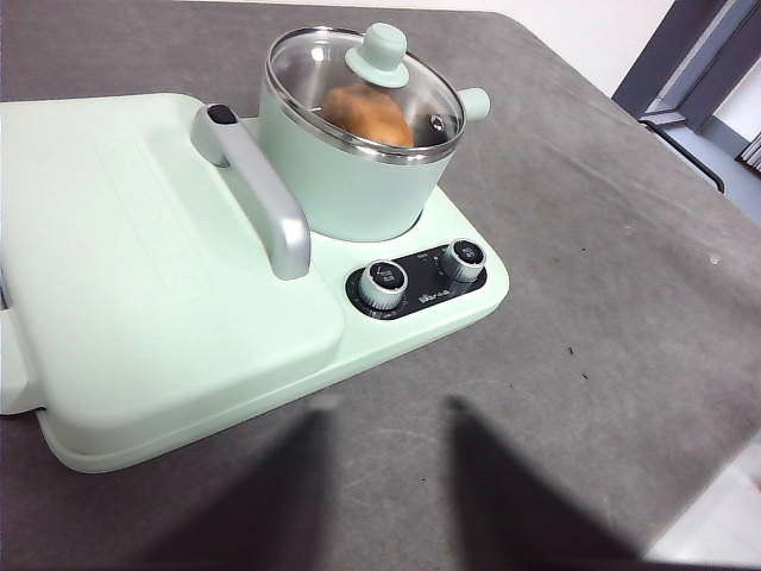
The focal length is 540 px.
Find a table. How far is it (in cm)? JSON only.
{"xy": [618, 311], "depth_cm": 57.2}
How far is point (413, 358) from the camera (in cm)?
44.3
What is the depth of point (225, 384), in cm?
28.4
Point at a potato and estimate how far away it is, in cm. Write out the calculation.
Location: (368, 114)
Edge pixels: (325, 96), (412, 131)
Size in pixels = sqrt((412 - 325)^2 + (131 - 96)^2) = 94 px
Actual size: about 7.4 cm
Distance = focal length * actual size / size in pixels = 540 * 7.4 / 94 = 42.5 cm
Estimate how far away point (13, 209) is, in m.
0.309
